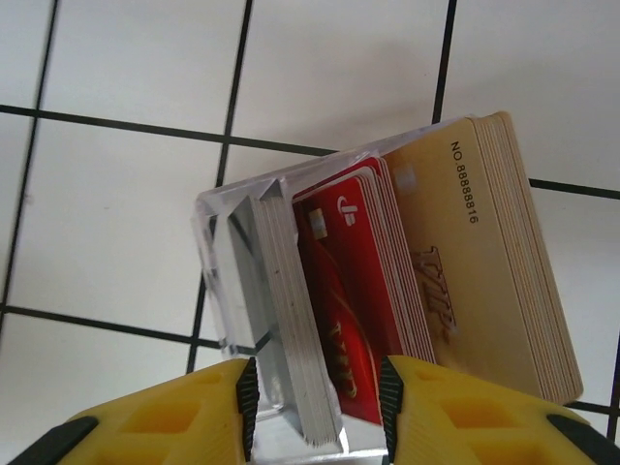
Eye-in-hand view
Question: Would you say the credit cards at pixel <344, 292> is left or right of the gripper?
Answer: right

Question: How far does the TCP still need to travel forward to reach the level of the credit cards at pixel <344, 292> (mm)? Digits only.
Answer: 46

